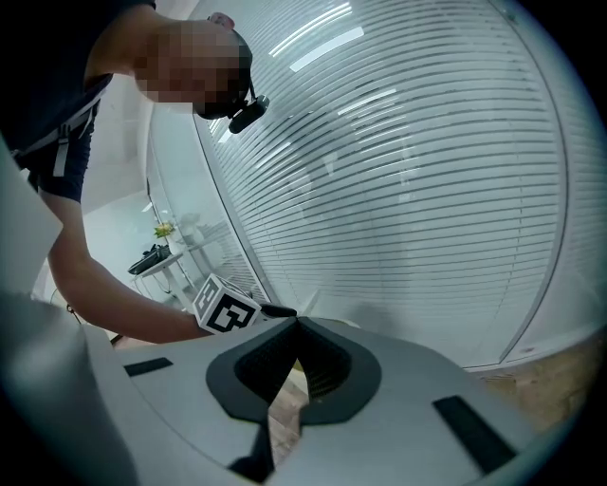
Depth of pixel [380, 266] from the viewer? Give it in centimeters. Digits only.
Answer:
39.3
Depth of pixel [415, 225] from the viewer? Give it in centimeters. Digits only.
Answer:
30.3
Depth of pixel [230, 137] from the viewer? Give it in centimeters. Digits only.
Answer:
44.5
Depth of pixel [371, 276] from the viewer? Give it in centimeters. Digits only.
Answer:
42.2
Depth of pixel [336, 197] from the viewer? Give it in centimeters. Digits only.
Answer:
37.6
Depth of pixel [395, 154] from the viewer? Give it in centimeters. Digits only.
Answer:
26.4
